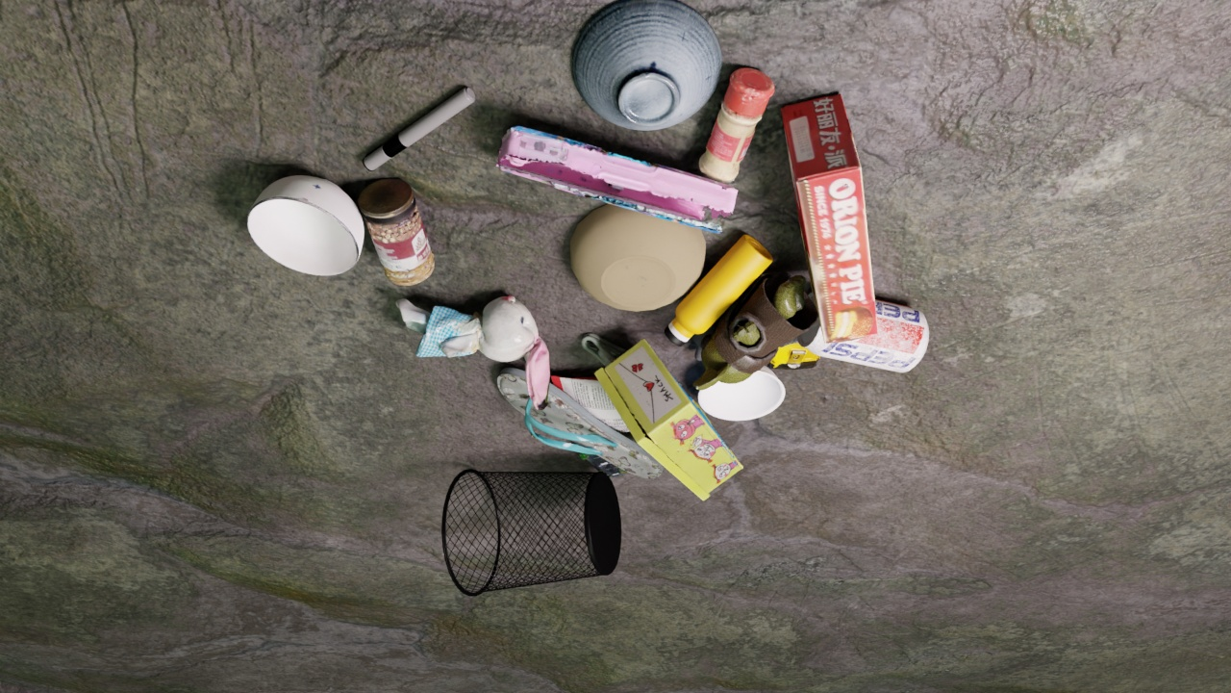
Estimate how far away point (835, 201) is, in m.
0.853
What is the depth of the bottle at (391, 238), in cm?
93.1
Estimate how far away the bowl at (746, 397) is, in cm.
114.1
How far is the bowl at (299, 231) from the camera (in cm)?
90.5
